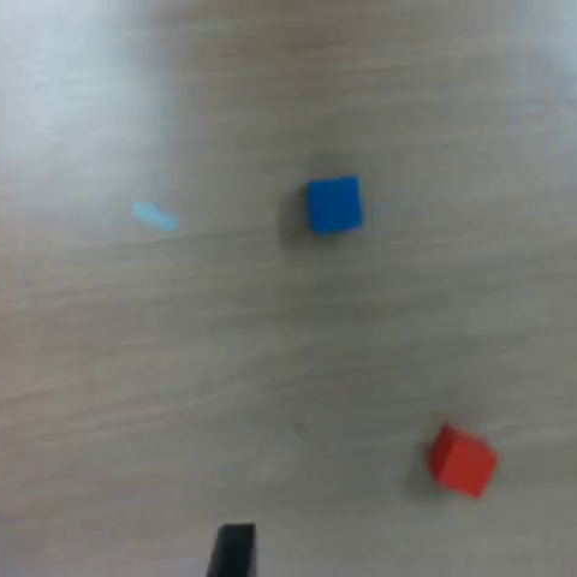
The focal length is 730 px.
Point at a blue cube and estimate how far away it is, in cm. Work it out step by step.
Location: (334, 203)
Edges: (305, 209), (362, 202)
Size in the image = √((362 - 305)² + (209 - 202)²) = 57 px
Physical size ≈ 2.9 cm
Distance = focal length × physical size / size in the image = 730 × 2.9 / 57 = 37.1 cm
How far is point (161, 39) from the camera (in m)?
0.377
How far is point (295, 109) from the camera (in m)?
0.385
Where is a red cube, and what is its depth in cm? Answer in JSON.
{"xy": [462, 460], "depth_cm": 38.6}
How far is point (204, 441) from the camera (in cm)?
40.3
